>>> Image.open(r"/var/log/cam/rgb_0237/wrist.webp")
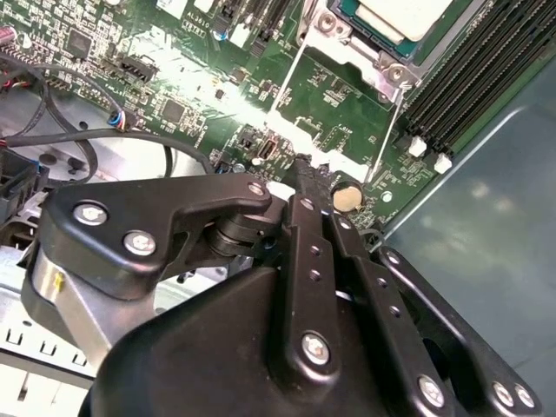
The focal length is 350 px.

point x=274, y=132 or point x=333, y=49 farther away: point x=274, y=132
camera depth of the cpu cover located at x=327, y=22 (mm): 171
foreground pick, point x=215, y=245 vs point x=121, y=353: point x=121, y=353
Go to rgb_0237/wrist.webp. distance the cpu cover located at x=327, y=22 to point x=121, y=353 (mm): 171
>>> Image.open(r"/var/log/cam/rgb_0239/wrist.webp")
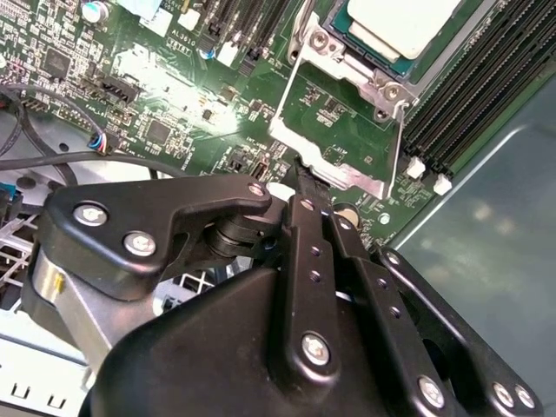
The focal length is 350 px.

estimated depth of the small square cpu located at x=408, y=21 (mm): 156
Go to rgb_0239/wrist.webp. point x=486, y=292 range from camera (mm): 227
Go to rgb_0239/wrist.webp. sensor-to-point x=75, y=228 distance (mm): 65
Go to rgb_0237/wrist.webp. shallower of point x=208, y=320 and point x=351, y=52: point x=208, y=320
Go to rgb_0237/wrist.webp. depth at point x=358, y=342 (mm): 79
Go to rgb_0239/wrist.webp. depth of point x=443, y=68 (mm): 174
